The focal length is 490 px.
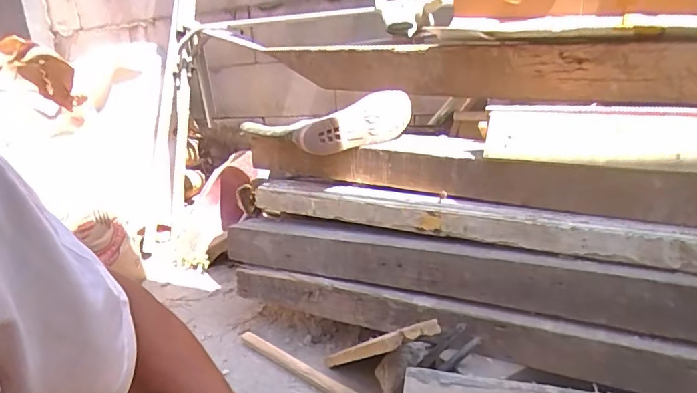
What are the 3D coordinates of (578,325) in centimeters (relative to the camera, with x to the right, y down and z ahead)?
(35.6, 19.9, 75.7)

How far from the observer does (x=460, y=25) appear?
3.601 feet

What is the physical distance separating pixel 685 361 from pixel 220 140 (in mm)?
1552

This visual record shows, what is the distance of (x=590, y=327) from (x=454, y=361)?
0.22 meters

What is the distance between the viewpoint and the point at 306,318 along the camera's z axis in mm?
1092

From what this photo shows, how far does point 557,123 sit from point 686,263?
0.28 m

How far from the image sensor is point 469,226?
870 mm

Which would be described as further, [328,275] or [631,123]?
[328,275]

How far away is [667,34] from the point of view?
0.91 metres

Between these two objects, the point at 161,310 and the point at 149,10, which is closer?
the point at 161,310

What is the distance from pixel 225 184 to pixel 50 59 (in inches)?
23.30

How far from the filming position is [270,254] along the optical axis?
102.4 centimetres

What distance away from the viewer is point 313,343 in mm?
1043

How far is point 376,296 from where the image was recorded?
90.7 centimetres

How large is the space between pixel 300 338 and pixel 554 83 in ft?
2.51

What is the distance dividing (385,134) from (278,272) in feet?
1.17

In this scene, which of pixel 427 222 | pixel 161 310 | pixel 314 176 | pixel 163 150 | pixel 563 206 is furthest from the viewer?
pixel 163 150

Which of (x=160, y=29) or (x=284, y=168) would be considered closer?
(x=284, y=168)

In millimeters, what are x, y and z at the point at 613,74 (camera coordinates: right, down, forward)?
(509, -234, 941)

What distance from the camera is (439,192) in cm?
92.6

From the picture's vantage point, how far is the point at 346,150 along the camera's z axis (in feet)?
3.23

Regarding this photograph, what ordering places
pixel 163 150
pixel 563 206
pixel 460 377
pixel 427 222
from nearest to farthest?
1. pixel 460 377
2. pixel 563 206
3. pixel 427 222
4. pixel 163 150

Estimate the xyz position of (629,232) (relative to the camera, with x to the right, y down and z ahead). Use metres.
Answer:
(0.426, 0.054, 0.739)
